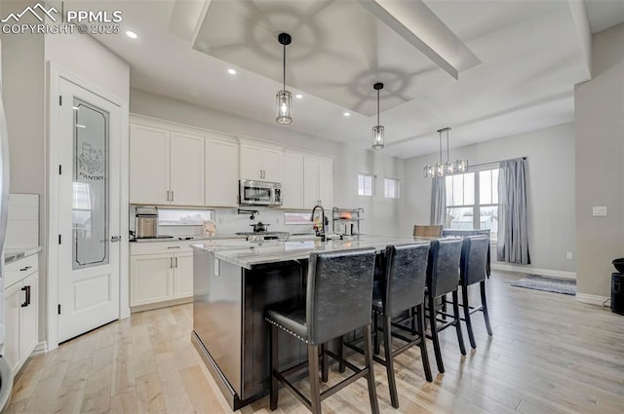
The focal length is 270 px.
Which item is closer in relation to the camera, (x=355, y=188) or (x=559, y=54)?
(x=559, y=54)

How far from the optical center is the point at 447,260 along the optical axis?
2176 millimetres

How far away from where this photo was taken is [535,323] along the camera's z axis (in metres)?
2.90

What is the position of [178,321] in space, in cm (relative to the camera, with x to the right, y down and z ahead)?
(-151, 130, 303)

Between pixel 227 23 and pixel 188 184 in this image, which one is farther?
pixel 188 184

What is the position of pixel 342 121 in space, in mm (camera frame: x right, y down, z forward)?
(576, -1610, 5016)

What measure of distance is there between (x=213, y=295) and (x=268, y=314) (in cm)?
63

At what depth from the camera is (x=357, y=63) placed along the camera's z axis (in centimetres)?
254

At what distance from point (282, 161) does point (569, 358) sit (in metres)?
4.39

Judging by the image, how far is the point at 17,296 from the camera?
6.24 feet

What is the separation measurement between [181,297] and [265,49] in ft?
10.5

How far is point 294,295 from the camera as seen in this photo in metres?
1.82

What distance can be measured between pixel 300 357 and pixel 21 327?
206 cm

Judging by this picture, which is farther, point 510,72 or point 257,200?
point 257,200

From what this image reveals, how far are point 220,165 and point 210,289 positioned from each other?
261 cm

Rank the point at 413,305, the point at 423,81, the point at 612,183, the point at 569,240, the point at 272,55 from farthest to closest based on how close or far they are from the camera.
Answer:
1. the point at 569,240
2. the point at 612,183
3. the point at 423,81
4. the point at 272,55
5. the point at 413,305

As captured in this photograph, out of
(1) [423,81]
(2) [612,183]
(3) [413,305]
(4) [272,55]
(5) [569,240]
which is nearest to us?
(3) [413,305]

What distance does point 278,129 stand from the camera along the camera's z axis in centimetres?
529

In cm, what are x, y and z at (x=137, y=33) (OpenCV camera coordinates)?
(-172, -171, 264)

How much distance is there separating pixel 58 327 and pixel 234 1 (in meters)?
3.12

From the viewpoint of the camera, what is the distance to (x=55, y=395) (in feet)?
5.76

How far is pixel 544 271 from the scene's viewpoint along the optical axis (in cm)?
547

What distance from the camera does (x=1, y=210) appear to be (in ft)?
3.53
